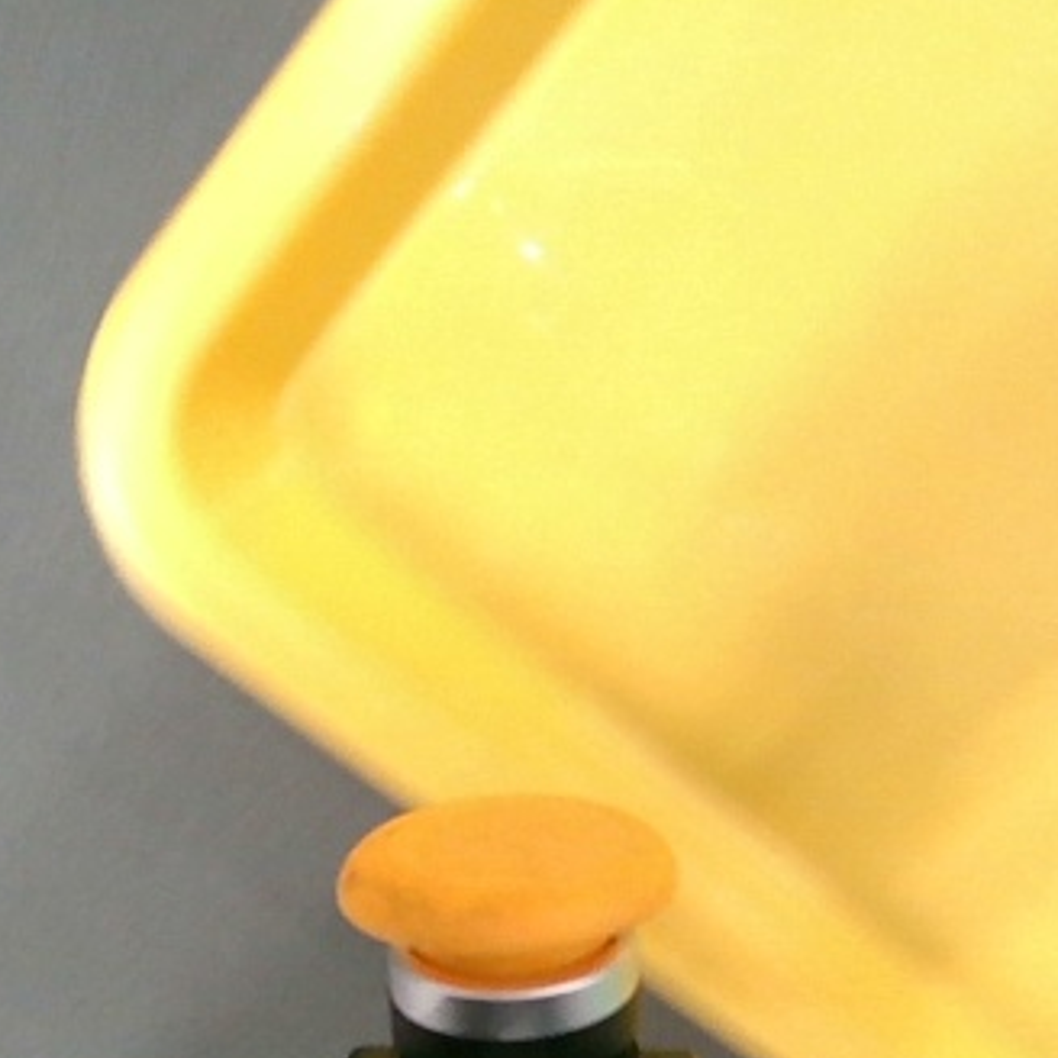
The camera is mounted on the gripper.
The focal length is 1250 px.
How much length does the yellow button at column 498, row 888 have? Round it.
The real-world length of the yellow button at column 498, row 888 comes to approximately 4 centimeters.

